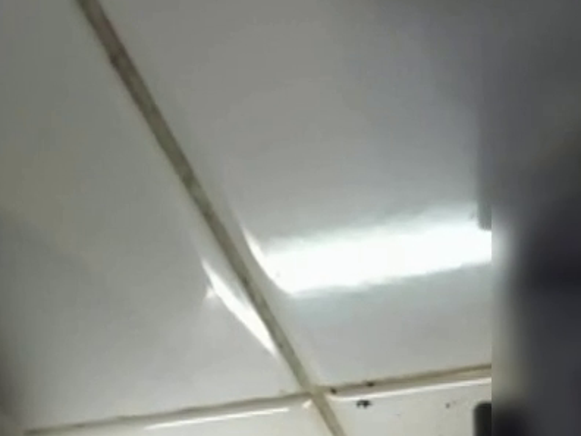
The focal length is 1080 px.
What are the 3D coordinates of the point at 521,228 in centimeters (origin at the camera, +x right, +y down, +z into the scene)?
(3.6, 0.1, 16.4)

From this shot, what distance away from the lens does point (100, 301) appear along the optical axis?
0.190m

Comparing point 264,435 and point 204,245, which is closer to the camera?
point 204,245

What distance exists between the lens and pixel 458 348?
0.186 meters

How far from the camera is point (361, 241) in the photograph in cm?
17.1

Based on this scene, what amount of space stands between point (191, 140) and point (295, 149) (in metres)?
0.015

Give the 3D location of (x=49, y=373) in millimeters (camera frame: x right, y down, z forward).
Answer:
(-44, 29, 206)

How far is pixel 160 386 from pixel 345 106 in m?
0.077

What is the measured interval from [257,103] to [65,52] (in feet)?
0.085

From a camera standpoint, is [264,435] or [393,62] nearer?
[393,62]

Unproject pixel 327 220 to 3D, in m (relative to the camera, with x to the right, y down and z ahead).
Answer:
(0.006, 0.001, 0.169)

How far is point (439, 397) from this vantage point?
0.642 ft

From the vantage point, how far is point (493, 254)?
0.168 metres

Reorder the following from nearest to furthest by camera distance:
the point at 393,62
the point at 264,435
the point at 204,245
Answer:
1. the point at 393,62
2. the point at 204,245
3. the point at 264,435

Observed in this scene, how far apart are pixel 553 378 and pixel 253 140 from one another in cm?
5.5

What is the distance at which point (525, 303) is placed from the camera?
0.163m

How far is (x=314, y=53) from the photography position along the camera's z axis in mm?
147

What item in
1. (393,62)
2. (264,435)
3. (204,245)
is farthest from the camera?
(264,435)

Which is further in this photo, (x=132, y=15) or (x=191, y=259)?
(x=191, y=259)

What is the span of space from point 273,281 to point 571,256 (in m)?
0.049

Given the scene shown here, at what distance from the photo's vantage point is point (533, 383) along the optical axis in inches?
5.97

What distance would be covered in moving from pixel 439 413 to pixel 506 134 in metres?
0.068

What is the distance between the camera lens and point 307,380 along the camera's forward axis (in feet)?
0.651
